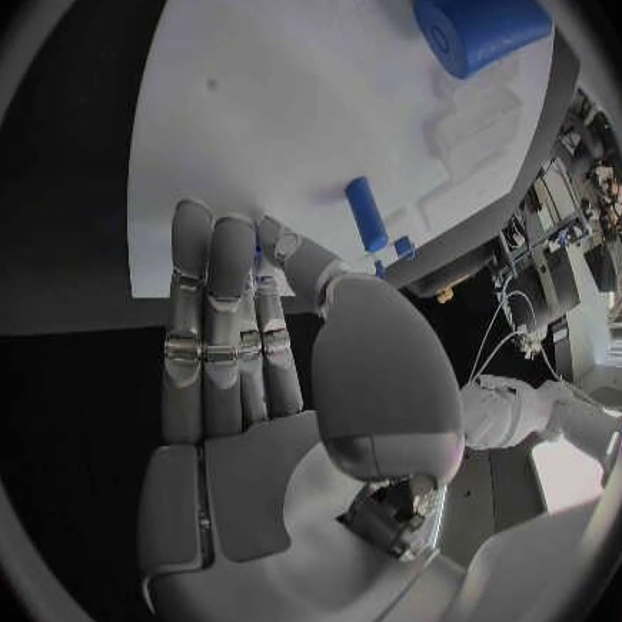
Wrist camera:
Determine whether the blue peg near <363, 216> is positioned at a distance of less than 26 centimetres from the camera. (Y/N) Y
Tell me the distance between the blue peg near <363, 216> and point <455, 275>. (in cm) Just the number. 144.0
Find the distance between point <155, 243> and the camera. (in cm) Just the number. 10.7
From where the camera stands, is point <279, 130> or point <455, 275> closer? point <279, 130>
How much farther into the scene does point <456, 160> lie than point <402, 125>? (in cm) Just the number. 3.3
If I'm looking through this camera, how far away is point <392, 158>? (in cm) Just the number. 11.4
How far is point <335, 109> from where the picture was taken? (in cm) Just the number. 7.6
